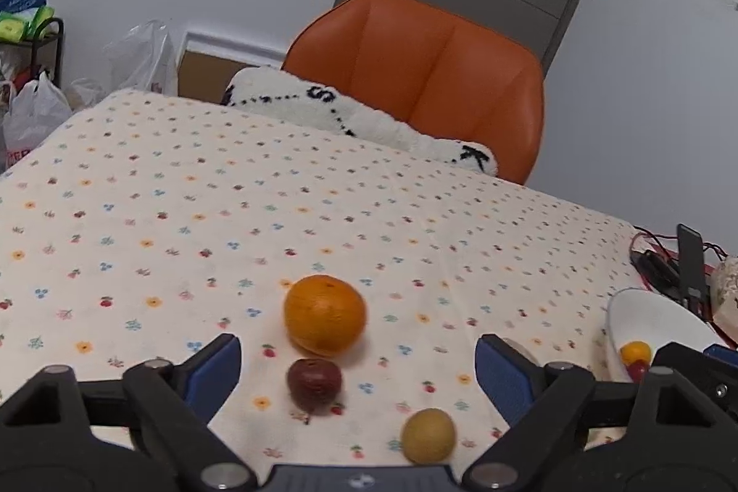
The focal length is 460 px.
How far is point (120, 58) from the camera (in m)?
1.260
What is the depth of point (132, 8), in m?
1.398
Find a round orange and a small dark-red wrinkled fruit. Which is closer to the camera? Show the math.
Round orange: at (325, 314), depth ≈ 21.9 cm
Small dark-red wrinkled fruit: at (315, 381), depth ≈ 19.7 cm
Compare the depths: 19.7 < 21.9
Answer: small dark-red wrinkled fruit
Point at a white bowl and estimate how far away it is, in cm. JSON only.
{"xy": [640, 314], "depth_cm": 33.5}
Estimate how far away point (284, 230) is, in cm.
31.9
